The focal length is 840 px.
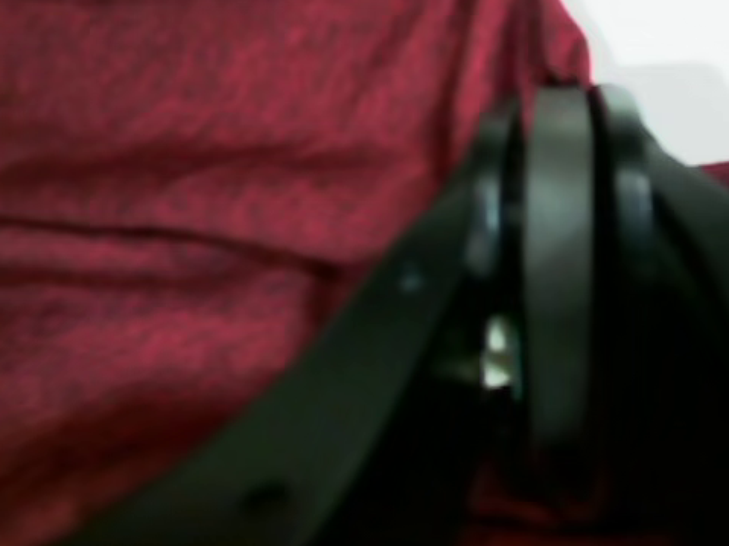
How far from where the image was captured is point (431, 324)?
0.251 feet

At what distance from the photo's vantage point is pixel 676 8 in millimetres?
135

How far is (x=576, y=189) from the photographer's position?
92 millimetres

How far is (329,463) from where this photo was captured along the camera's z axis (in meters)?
0.065

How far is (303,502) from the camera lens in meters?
0.062
